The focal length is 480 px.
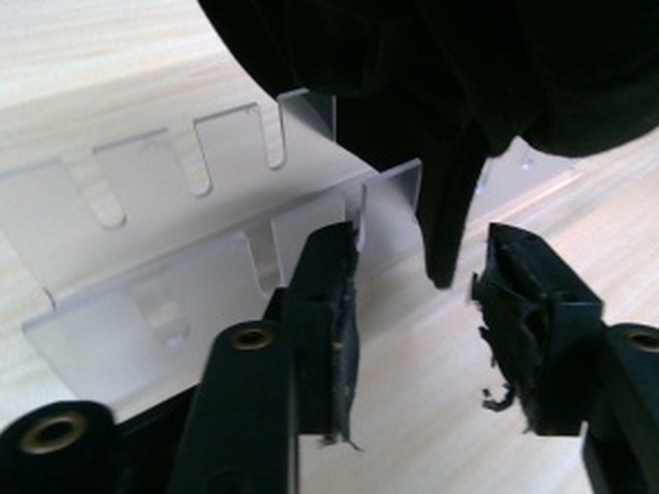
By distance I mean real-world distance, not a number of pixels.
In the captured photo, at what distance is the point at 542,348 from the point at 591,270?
19.9cm

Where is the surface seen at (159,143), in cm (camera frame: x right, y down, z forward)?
(-6.6, -4.0, 19.6)

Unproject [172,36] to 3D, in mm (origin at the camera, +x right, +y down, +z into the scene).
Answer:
(-119, -161, 381)

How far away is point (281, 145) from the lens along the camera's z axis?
0.771 ft

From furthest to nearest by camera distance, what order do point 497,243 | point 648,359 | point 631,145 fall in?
point 631,145
point 497,243
point 648,359

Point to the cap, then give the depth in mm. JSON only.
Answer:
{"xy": [448, 216], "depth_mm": 117}

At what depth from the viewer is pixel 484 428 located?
0.626ft

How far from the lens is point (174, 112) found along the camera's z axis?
1.045ft

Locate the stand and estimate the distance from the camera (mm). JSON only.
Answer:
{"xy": [132, 230], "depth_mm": 215}

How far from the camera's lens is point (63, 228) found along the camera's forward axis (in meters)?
0.197

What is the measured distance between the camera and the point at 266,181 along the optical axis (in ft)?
0.788

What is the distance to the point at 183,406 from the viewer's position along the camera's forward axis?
0.232 ft

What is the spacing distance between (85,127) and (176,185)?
0.425 feet

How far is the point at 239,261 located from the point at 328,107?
9.9 cm

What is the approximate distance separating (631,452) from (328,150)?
207 millimetres

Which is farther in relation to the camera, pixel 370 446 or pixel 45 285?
pixel 45 285

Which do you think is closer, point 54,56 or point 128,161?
point 128,161

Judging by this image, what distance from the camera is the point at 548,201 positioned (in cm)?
28.0

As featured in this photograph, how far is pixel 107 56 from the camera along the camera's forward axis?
356 mm
